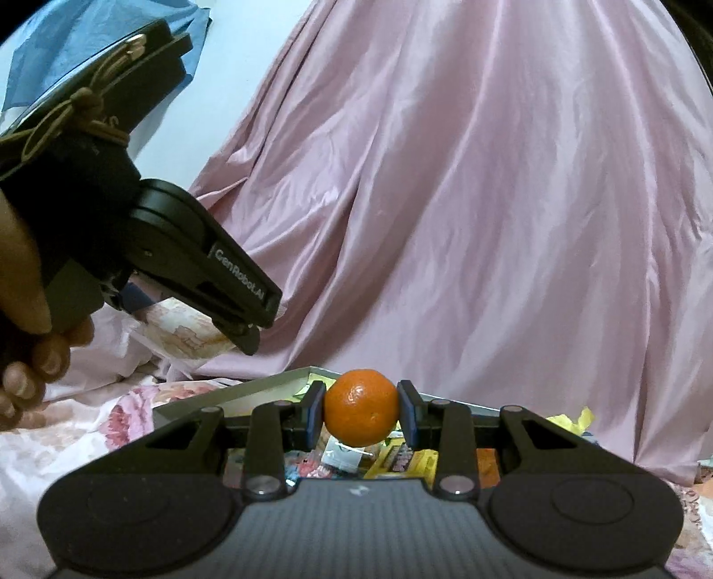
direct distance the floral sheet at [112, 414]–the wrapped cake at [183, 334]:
22.5 centimeters
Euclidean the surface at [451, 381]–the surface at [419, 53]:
58.7 centimeters
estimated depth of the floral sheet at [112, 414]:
27.4 centimeters
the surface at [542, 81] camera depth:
42.4 centimeters
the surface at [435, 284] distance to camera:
53.3 centimeters
